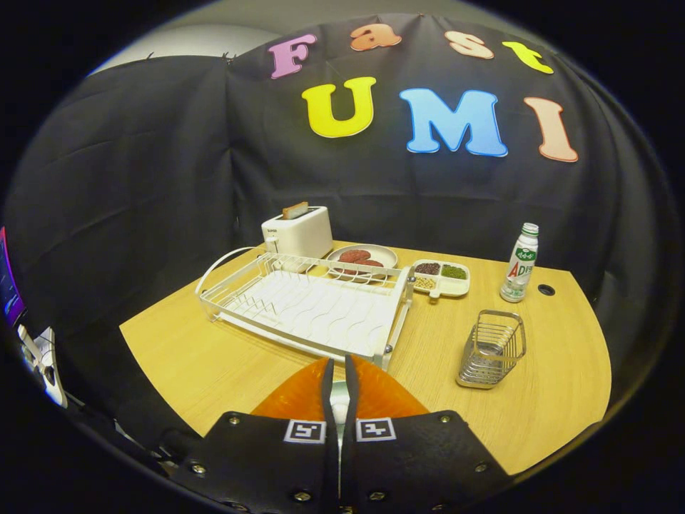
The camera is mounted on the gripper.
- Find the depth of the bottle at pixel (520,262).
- The bottle at pixel (520,262) sits about 15.4 inches away.
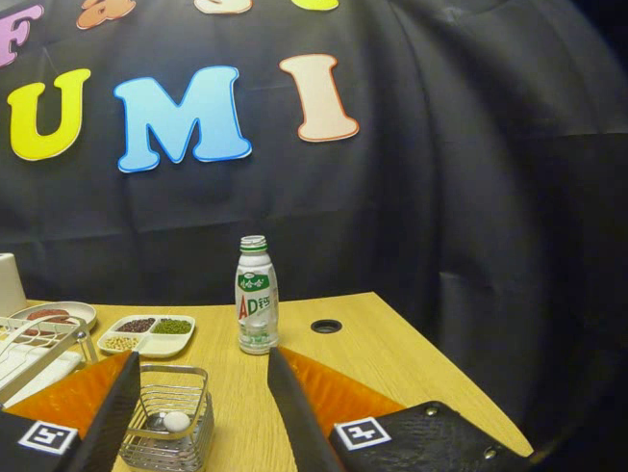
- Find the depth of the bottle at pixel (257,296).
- The bottle at pixel (257,296) sits about 16.8 inches away.
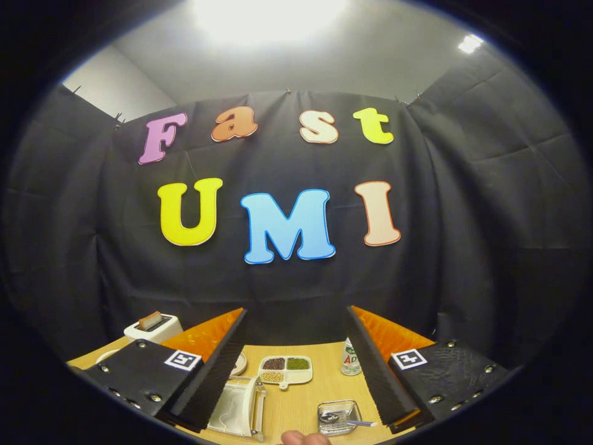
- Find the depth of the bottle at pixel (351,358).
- The bottle at pixel (351,358) sits about 14.8 inches away.
